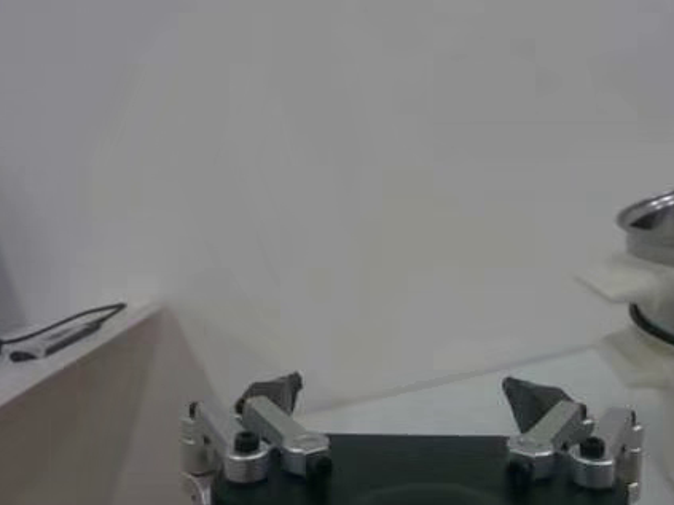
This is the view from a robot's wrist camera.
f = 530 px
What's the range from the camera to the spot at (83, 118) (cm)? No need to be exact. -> Maybe 72 cm.
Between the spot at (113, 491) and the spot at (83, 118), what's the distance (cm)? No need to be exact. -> That's roughly 54 cm.
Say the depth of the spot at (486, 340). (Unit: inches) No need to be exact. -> About 27 in.
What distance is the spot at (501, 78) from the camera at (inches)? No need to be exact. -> 25 in, roughly.
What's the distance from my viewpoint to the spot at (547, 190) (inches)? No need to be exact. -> The depth is 26 in.
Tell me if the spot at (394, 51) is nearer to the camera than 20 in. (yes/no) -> no
